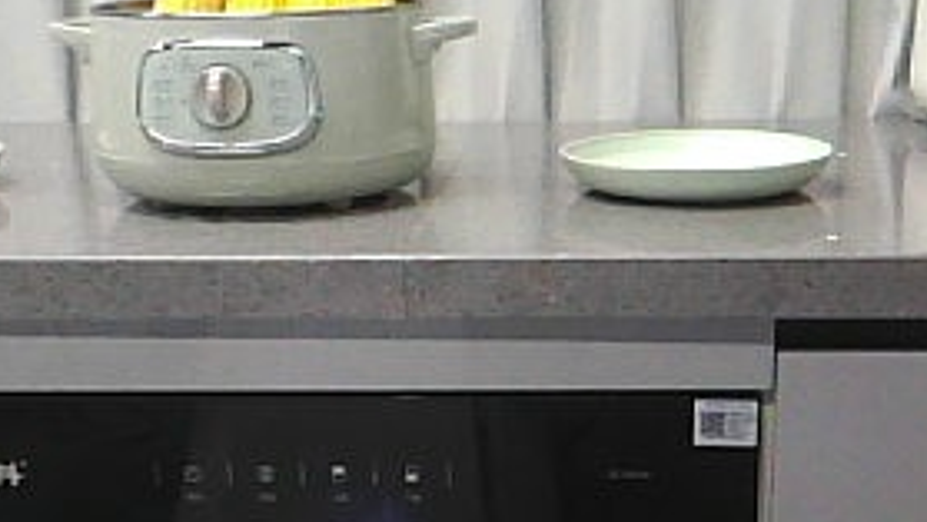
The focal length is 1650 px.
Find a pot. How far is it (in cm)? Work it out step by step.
Location: (217, 108)
Edge pixels: (92, 105), (431, 102)
Apparent size = √((431 − 92)² + (105 − 102)²) = 339 px
True size ≈ 23.4 cm
Distance from the camera = focal length × true size ÷ apparent size = 1650 × 23.4 ÷ 339 = 113.9 cm
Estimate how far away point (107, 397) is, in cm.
105.5
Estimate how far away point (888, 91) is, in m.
1.57
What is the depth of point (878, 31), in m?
1.61
